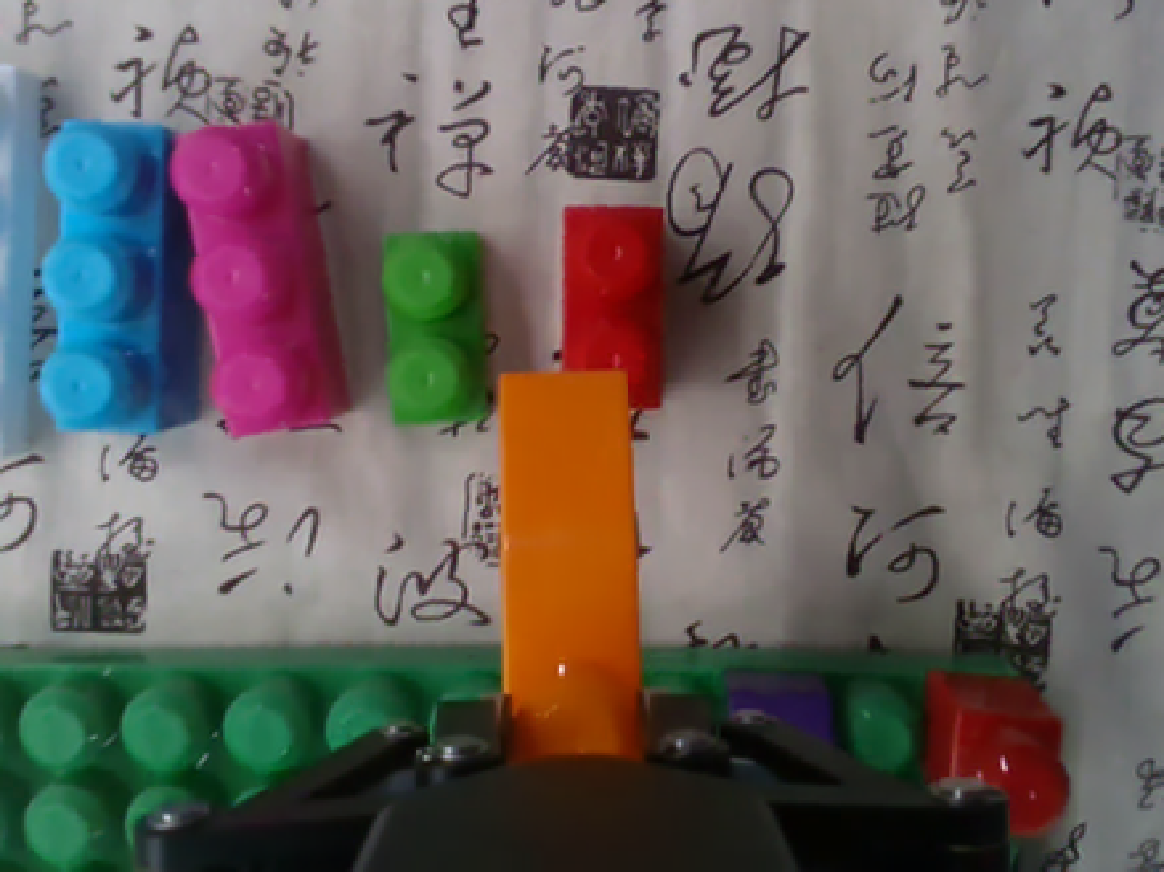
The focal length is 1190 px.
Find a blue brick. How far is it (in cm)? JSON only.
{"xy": [117, 385], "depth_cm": 35.0}
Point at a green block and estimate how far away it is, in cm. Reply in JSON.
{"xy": [430, 271], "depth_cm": 36.6}
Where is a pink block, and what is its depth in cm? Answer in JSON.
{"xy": [242, 165], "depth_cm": 34.5}
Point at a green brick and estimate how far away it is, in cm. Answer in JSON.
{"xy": [11, 751], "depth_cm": 38.8}
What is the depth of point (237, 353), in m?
0.351
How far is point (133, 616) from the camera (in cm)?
40.9
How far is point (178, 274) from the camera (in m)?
0.380
